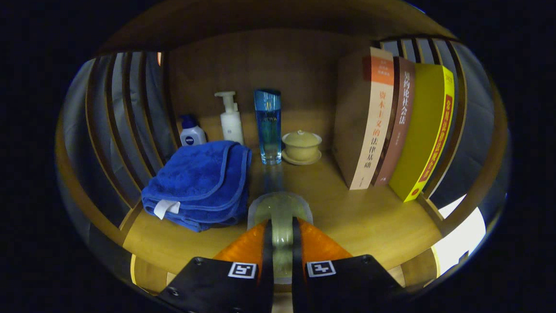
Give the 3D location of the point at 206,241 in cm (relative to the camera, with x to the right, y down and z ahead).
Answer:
(-10.1, 13.6, 17.5)

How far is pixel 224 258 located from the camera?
0.243 feet

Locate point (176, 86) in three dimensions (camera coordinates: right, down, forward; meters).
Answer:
(-0.264, -0.209, 0.308)

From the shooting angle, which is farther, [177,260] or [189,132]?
[189,132]

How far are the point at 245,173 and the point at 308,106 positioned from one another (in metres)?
0.240

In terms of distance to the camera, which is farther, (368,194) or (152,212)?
(368,194)

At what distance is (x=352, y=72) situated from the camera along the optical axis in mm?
218

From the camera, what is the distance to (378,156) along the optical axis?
225 millimetres

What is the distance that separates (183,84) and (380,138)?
448 mm

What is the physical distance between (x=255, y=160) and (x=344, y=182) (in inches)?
8.47

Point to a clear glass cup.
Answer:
[280, 209]

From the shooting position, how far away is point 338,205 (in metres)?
0.235

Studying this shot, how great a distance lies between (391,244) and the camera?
142mm

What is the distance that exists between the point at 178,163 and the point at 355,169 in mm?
305

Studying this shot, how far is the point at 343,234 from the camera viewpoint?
180 millimetres

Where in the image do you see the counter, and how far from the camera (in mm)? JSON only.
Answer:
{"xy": [353, 220], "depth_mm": 200}

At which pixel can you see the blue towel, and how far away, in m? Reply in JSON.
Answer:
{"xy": [199, 184], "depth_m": 0.201}

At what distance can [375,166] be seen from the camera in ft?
0.771

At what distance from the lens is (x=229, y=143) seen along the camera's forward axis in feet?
0.852

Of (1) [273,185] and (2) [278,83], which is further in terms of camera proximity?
(2) [278,83]
